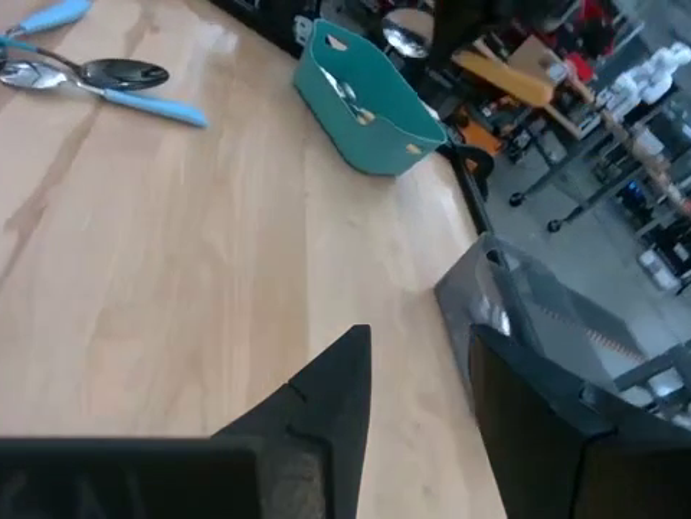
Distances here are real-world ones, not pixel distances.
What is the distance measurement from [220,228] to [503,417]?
31.7 centimetres

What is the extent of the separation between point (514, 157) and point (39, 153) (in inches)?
178.44

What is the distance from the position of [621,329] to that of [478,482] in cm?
383.4

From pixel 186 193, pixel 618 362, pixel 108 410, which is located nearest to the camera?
pixel 108 410

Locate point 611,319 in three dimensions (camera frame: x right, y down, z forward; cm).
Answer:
(209.6, 47.1, 354.1)

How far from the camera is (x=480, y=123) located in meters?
3.18

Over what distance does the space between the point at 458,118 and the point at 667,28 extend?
10.440 ft

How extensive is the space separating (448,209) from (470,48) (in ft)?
0.85

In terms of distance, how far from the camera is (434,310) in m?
0.48

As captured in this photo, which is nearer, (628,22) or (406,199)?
(406,199)

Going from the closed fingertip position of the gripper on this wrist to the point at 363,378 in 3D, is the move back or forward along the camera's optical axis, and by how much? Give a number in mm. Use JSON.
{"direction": "back", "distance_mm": 25}

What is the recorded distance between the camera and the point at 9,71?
0.33 metres

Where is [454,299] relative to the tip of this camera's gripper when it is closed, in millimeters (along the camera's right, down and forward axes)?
(96, 22, 374)

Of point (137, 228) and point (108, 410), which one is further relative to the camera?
point (137, 228)

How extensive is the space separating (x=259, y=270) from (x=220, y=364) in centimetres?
9.1

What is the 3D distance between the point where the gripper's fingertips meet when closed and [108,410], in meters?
0.20

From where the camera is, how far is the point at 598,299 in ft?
12.01

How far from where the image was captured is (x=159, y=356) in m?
0.28

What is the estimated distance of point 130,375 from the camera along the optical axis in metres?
0.26

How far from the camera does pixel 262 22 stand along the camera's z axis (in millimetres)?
637

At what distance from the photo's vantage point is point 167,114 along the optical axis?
1.337 ft

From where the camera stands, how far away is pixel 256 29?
64.0 cm

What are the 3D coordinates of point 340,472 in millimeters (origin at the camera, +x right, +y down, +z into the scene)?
(-1, 30, 66)

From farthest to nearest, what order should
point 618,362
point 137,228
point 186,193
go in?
point 618,362 > point 186,193 > point 137,228

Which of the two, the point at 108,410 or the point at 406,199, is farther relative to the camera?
the point at 406,199

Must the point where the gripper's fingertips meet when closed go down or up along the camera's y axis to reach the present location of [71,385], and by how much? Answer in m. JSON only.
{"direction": "down", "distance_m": 0.043}

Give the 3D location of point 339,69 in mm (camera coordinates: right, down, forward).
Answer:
(-8, -266, 657)
